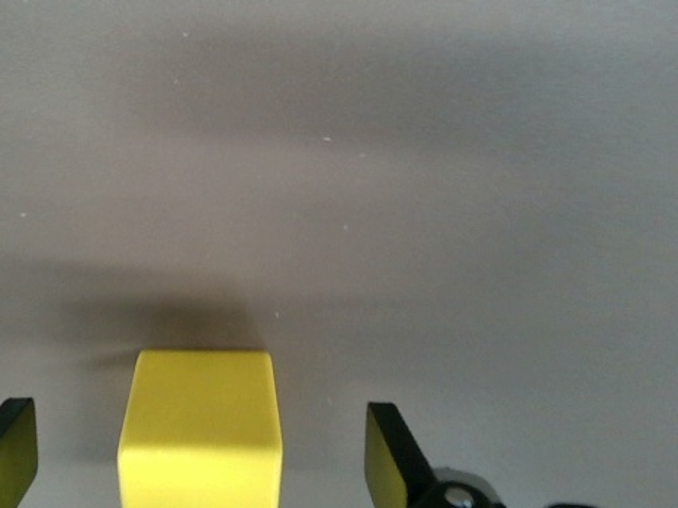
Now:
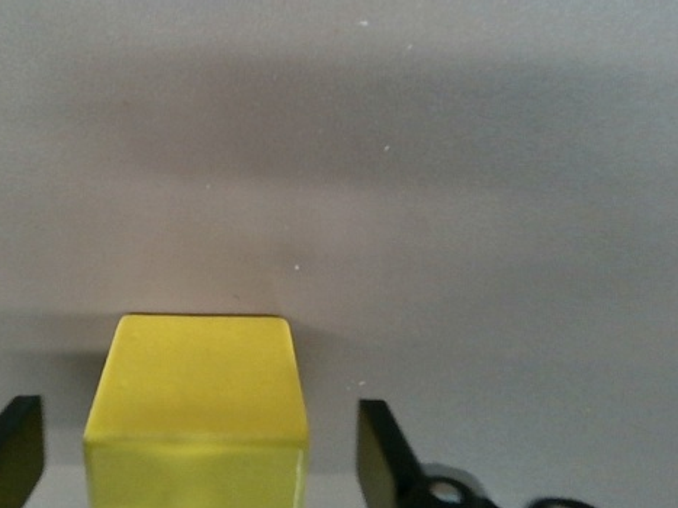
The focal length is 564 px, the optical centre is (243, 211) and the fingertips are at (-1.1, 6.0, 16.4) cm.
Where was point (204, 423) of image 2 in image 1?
[205, 444]
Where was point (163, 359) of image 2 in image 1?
[173, 389]
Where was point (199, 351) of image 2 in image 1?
[201, 382]
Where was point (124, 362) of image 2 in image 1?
[143, 391]
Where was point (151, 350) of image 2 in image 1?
[163, 381]
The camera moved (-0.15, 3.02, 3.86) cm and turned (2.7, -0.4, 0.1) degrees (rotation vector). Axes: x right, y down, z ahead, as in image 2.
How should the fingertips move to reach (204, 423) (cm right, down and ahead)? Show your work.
Match in image 1: (205, 444)
Lens distortion: small
Corrected for the turn = (205, 444) rotated by (-2.7, 0.4, -0.1) degrees = (209, 476)
Parallax in y = 476 − 423 = 53 px
Pixels from centre = 476 − 211 = 265 px
Depth = (focal length × move down − pixels from centre × move ahead) ÷ parallax = (564 × 3.02 − 265 × 3.86) ÷ 53 = (1703.28 − 1022.9) ÷ 53 = 680.38 ÷ 53 = 12.8 cm
Right of the camera = (x − centre x) × depth ÷ focal length = (204 − 243) × 12.8 ÷ 564 = -0.9 cm
Down from the camera = (y − centre y) × depth ÷ focal length = (423 − 211) × 12.8 ÷ 564 = 4.8 cm
From the fingertips = (right, down, depth) − fingertips = (-0.9, 4.8, 12.8) − (-1.1, 6.0, 16.4) = (0.2, -1.2, -3.6) cm
If I closed now, would that point be between the fingertips? maybe
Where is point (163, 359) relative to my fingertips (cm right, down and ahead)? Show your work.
Match in image 1: (173, 389)
Lens distortion: small
Corrected for the turn = (173, 389) rotated by (-2.7, 0.4, -0.1) degrees = (176, 419)
Parallax in y = 419 − 359 = 60 px
Pixels from centre = 419 − 211 = 208 px
Depth = (focal length × move down − pixels from centre × move ahead) ÷ parallax = (564 × 3.02 − 208 × 3.86) ÷ 60 = (1703.28 − 802.88) ÷ 60 = 900.4 ÷ 60 = 15.0 cm
Right of the camera = (x − centre x) × depth ÷ focal length = (163 − 243) × 15.0 ÷ 564 = -2.1 cm
Down from the camera = (y − centre y) × depth ÷ focal length = (359 − 211) × 15.0 ÷ 564 = 3.9 cm
From the fingertips = (right, down, depth) − fingertips = (-2.1, 3.9, 15.0) − (-1.1, 6.0, 16.4) = (-1.0, -2.1, -1.4) cm
If I closed now, would that point be between the fingertips? no
